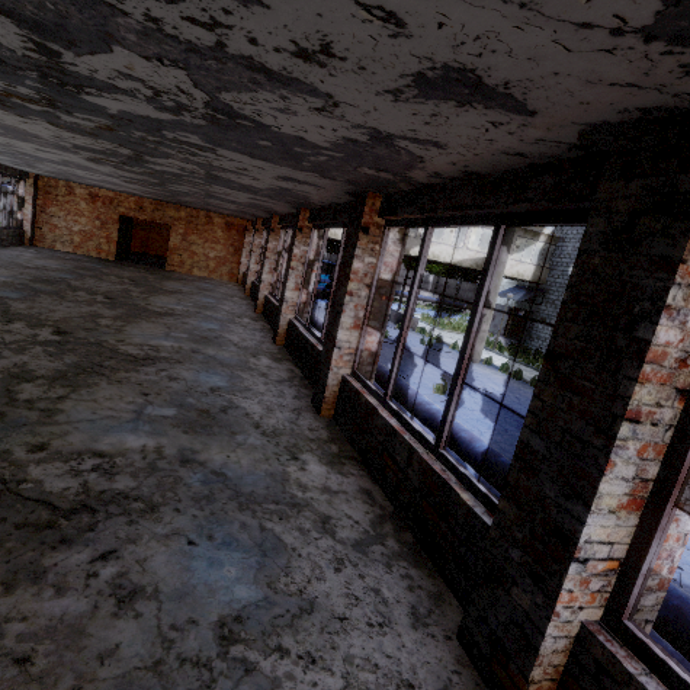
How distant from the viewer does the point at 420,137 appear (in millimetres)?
3327

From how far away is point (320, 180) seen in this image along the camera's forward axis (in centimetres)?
613

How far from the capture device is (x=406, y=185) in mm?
5263

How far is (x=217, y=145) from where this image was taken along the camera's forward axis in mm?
5083

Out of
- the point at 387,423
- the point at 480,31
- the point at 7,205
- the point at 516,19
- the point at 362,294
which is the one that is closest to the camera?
the point at 516,19

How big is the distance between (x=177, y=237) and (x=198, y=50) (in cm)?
2194

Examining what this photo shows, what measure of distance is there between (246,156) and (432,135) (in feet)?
9.36

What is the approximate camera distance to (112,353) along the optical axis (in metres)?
7.49

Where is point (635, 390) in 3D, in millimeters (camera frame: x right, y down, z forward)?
(1325, 211, 2251)

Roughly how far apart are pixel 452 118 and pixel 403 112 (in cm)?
30

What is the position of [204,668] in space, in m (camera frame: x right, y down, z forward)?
(-0.77, 1.76, 2.44)

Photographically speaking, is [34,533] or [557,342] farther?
[34,533]

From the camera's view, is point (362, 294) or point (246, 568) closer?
point (246, 568)

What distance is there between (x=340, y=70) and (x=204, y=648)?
127 inches

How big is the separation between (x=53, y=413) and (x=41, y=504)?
1831 millimetres

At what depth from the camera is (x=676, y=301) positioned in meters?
2.19

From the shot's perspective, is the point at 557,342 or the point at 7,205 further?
the point at 7,205

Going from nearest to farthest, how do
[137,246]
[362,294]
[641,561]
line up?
[641,561] → [362,294] → [137,246]

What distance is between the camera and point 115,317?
10127 millimetres

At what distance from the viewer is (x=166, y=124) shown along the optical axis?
4460mm

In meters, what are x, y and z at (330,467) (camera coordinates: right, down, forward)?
(-0.18, 1.39, 5.24)

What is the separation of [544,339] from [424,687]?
3067 cm

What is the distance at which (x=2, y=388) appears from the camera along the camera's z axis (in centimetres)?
522
